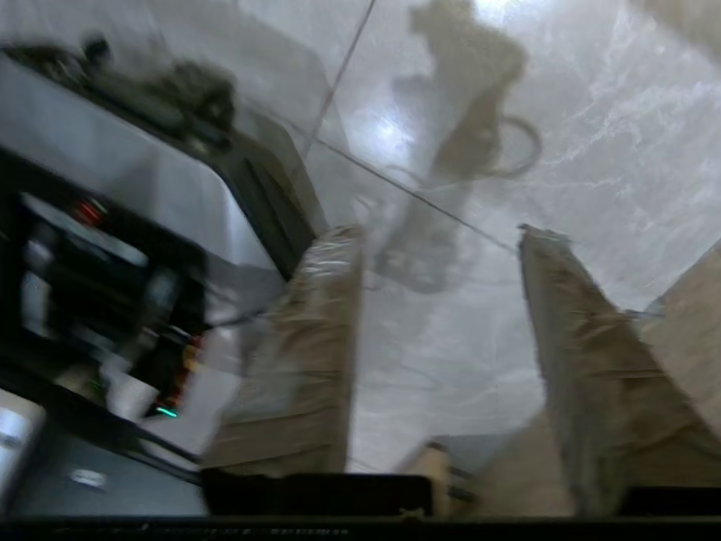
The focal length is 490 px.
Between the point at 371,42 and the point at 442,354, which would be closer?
the point at 371,42

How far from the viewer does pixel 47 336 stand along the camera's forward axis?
2.248 feet

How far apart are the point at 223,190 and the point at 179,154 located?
0.169 feet

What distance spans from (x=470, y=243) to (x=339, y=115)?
0.245m

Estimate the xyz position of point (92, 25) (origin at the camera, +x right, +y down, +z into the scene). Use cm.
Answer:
(-33.7, -30.8, 63.7)

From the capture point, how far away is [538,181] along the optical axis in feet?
1.942

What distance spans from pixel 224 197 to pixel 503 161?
33.3 centimetres

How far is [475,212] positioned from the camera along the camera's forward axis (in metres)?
0.636

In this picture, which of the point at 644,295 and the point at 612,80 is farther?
the point at 644,295

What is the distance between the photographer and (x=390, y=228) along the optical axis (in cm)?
68.3

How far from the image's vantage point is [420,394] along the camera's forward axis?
2.729ft

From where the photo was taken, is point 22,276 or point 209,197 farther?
point 22,276

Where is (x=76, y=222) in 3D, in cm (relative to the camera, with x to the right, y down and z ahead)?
(-31.3, -5.4, 56.0)

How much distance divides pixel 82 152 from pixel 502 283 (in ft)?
1.762

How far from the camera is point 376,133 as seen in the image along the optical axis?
60.8 cm

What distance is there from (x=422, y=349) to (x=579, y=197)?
0.342 metres

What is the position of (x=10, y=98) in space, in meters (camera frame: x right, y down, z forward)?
(-0.336, -0.166, 0.493)

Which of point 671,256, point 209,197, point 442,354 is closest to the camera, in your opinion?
point 209,197

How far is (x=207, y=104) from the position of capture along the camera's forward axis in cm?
60.3

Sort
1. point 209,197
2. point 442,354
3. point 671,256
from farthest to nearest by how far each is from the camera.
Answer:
point 442,354 → point 671,256 → point 209,197

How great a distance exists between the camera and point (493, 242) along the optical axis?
0.655 m

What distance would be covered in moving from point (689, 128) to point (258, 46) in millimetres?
516

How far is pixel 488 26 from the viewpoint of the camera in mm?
509
